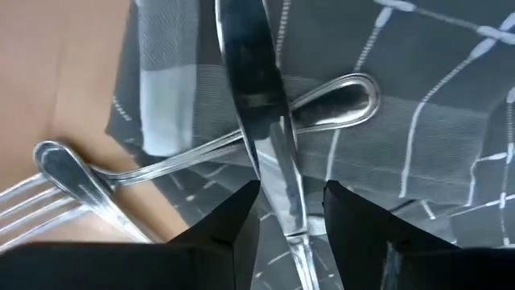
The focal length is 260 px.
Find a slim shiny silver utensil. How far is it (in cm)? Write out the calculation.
Location: (260, 99)
Edge pixels: (247, 149), (295, 137)
Size in the image = sqrt((295 - 247)^2 + (149 - 137)^2) = 49 px
Actual size ≈ 1.9 cm
Distance = focal length * actual size / size in the image = 260 * 1.9 / 49 = 10.1 cm
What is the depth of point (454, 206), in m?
0.121
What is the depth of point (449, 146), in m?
0.106
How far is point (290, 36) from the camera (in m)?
0.087
